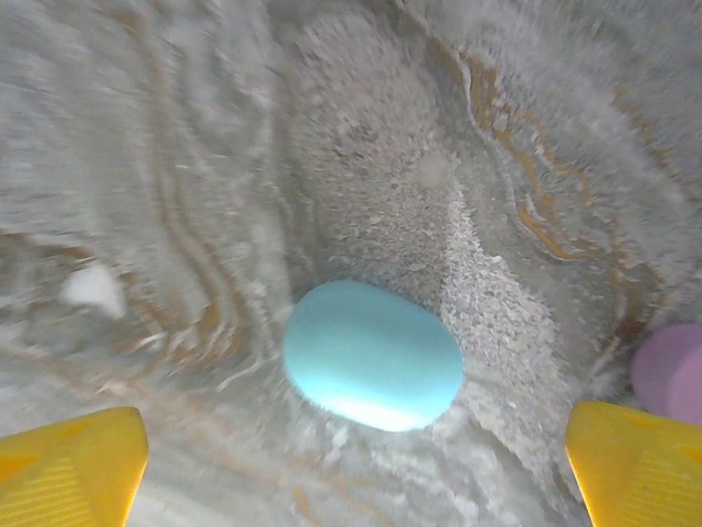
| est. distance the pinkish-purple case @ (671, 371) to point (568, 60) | 11.2 cm. |
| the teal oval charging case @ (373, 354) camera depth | 13.3 cm. |
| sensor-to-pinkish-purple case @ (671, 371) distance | 14.4 cm. |
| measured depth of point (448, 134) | 15.0 cm. |
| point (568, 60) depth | 14.8 cm. |
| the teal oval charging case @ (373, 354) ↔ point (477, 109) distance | 9.2 cm. |
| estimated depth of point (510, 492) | 17.2 cm. |
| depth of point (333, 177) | 15.0 cm. |
